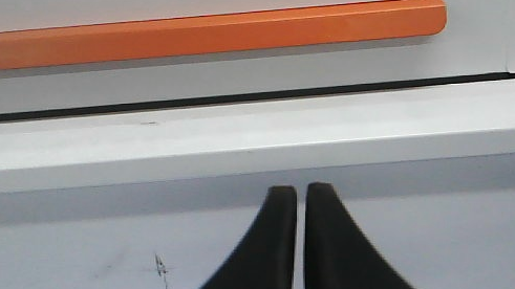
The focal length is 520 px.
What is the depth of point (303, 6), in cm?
39.9
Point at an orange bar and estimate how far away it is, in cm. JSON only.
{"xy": [422, 16], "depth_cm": 37.0}
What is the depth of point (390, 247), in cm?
42.1
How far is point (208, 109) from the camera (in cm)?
38.0
